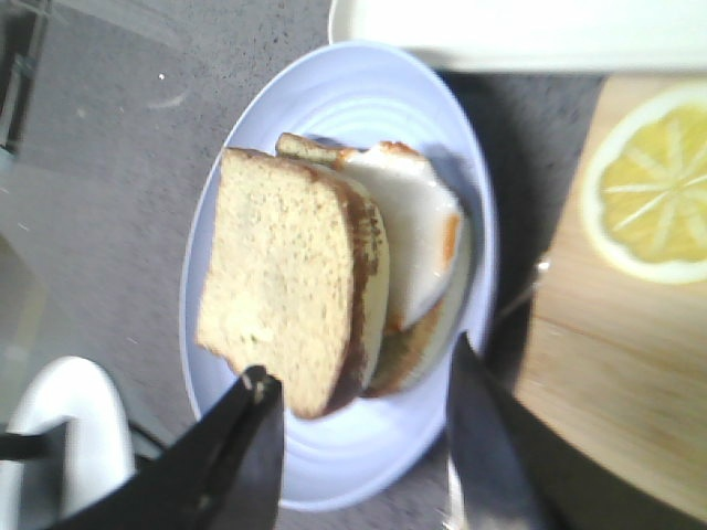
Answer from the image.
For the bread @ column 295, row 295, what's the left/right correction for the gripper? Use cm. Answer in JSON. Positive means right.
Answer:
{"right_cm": -2.4}
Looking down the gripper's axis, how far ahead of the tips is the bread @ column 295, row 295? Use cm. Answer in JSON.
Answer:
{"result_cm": 9.7}
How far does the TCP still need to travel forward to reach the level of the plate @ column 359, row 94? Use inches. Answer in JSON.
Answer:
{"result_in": 6.5}
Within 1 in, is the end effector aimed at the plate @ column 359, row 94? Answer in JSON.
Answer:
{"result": false}
